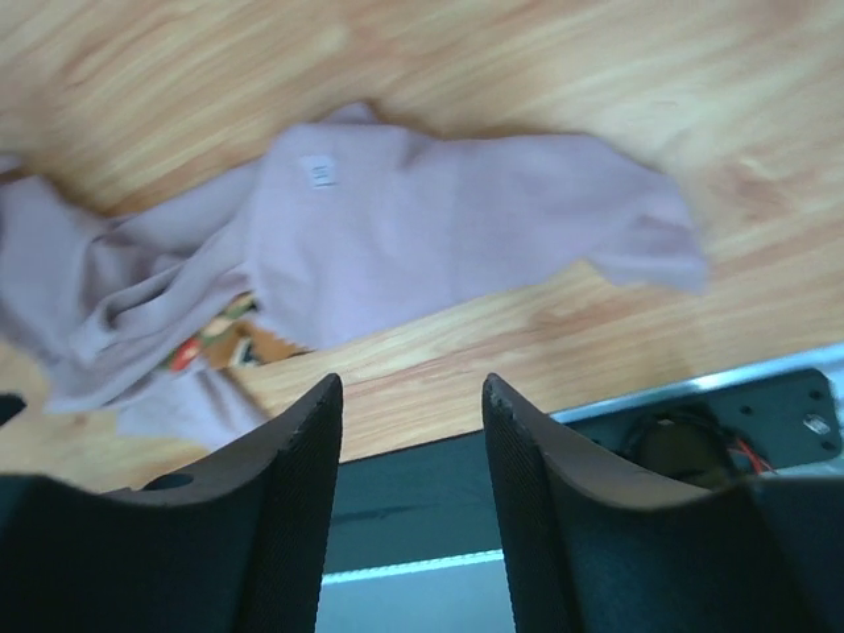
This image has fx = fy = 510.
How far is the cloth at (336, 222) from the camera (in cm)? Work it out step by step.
Actual span ≈ 14.4 cm
Opposite edges: (315, 122), (360, 335)
Span in pixels = √((360 − 315)² + (335 − 122)²) = 218 px
Distance = focal length × actual span / span in pixels = 510 × 14.4 / 218 = 33.7 cm
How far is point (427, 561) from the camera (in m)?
0.47
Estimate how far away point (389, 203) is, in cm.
31.9
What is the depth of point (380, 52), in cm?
30.9
